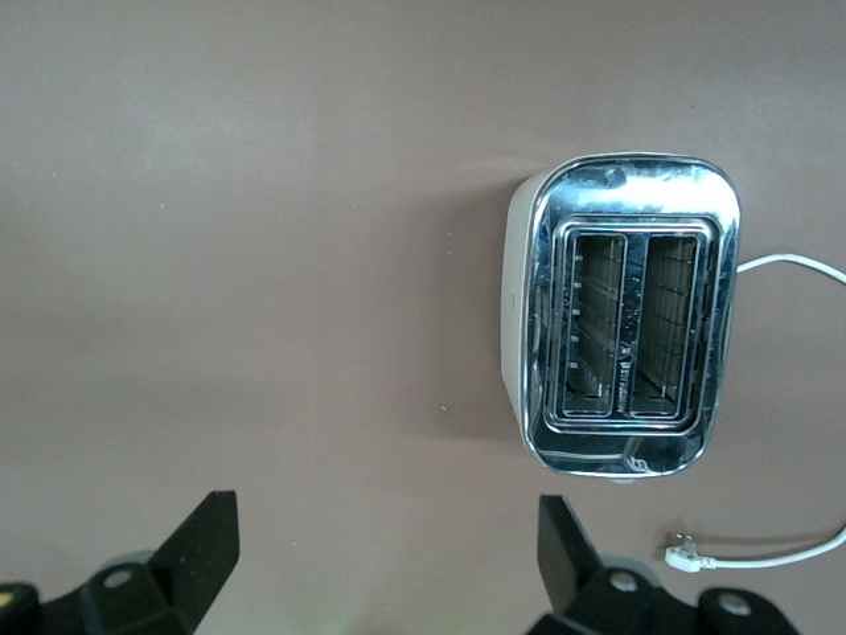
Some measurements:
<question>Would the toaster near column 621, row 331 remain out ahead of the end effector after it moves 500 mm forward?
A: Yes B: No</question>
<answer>B</answer>
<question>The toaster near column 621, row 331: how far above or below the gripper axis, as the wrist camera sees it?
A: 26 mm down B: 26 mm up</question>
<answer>B</answer>
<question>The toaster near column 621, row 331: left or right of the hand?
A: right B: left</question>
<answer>A</answer>
